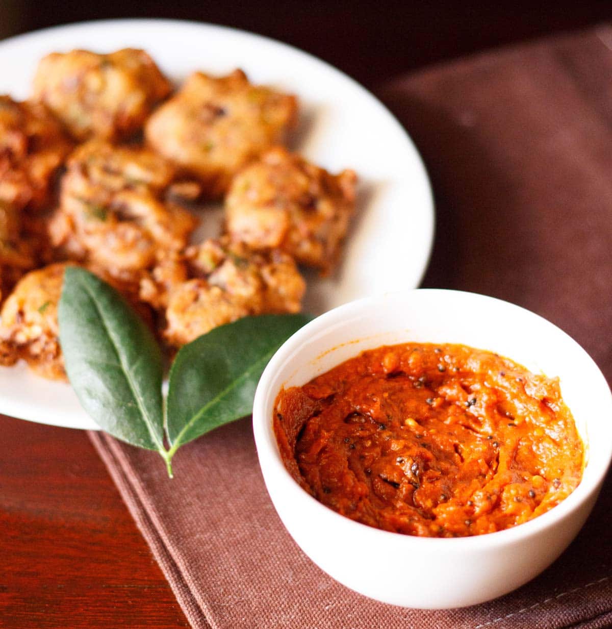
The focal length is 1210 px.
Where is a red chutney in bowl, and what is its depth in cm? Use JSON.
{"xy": [432, 442], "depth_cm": 27.6}
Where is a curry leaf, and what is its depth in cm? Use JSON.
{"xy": [111, 361], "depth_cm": 31.3}
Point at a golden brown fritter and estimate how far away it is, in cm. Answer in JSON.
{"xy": [220, 126], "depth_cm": 38.4}
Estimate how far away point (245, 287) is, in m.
0.336
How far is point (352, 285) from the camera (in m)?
0.355
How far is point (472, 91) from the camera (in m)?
0.431
